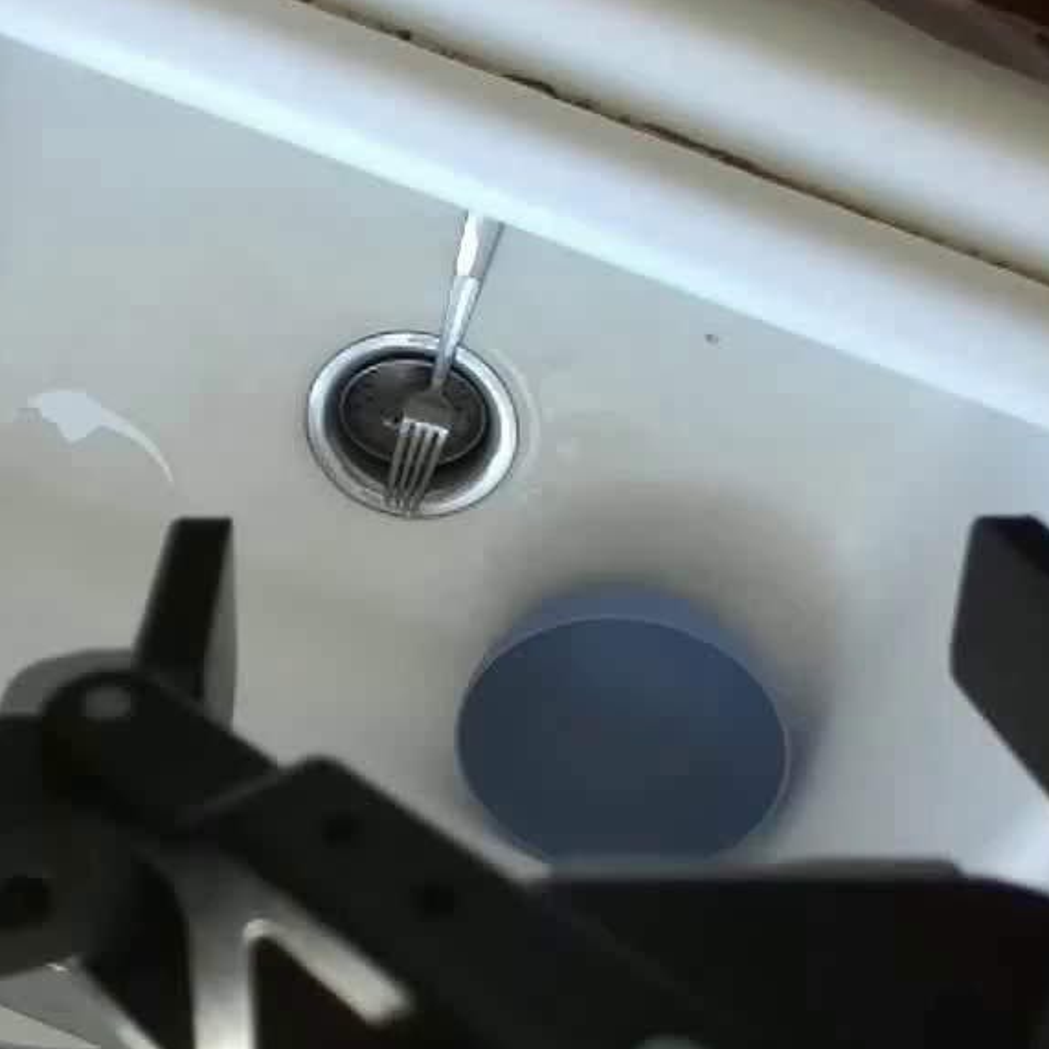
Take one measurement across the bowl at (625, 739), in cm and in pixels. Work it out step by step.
Physical size ≈ 17.3 cm
Opposite edges: (456, 722), (789, 722)
Size in the image = 789 - 456 = 333 px
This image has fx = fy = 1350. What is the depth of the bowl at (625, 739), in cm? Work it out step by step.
Depth = focal length * physical size / size in the image = 1350 * 17.3 / 333 = 70.1 cm
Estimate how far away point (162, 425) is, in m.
0.747
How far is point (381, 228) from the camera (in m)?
0.672
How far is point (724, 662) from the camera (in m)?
0.693
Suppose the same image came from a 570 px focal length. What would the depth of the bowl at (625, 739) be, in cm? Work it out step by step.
Depth = focal length * physical size / size in the image = 570 * 17.3 / 333 = 29.6 cm
